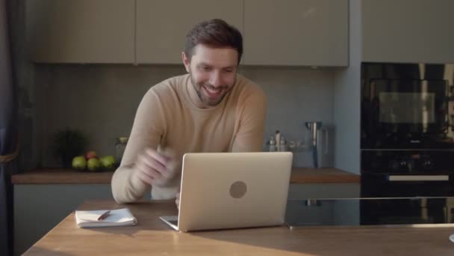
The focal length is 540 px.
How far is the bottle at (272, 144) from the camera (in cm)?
340.4
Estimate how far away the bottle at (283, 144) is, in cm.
344.3
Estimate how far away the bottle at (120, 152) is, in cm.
341.0
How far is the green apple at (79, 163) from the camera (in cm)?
314.1
